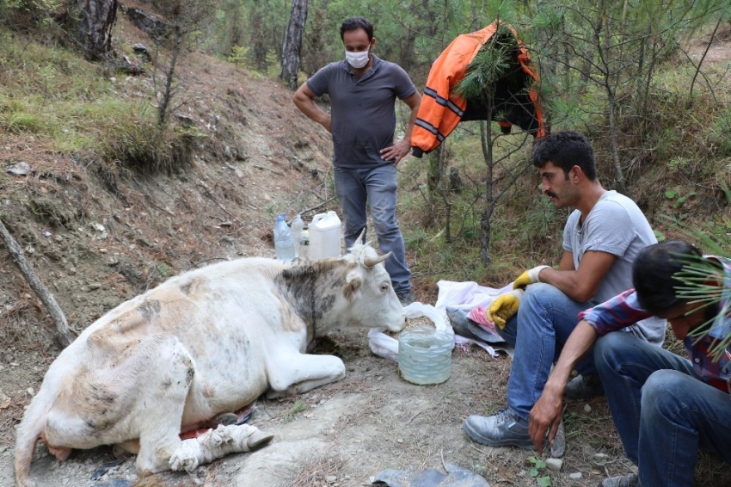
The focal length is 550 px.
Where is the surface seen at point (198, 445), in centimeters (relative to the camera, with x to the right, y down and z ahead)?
(-109, 132, 358)

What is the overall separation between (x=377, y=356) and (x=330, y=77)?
2889mm

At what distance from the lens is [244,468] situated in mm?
3373

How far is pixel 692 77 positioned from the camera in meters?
6.74

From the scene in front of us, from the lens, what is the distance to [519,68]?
18.4 ft

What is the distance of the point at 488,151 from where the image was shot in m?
6.06

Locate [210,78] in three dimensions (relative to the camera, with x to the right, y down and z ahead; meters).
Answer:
(-3.37, -3.58, 11.88)

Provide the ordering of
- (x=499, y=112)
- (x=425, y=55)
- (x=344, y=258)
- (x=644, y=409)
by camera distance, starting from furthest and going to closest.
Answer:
1. (x=425, y=55)
2. (x=499, y=112)
3. (x=344, y=258)
4. (x=644, y=409)

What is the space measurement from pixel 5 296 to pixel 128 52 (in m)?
6.71

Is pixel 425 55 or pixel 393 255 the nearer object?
pixel 393 255

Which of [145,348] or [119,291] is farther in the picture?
[119,291]

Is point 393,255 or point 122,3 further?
point 122,3

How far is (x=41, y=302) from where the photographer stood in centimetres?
461

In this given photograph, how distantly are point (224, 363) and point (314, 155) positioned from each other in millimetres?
8833

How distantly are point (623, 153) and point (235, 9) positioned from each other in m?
14.8

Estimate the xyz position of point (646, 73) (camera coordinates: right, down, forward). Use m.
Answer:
(3.18, -1.92, 6.19)

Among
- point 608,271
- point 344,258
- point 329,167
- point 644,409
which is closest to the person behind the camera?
point 644,409

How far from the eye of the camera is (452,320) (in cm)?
505

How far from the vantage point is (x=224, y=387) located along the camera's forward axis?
13.0ft

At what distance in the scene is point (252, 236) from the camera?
26.2 feet

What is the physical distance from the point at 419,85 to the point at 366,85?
23.2 feet

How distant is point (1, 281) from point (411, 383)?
3576 mm

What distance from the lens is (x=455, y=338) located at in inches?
193
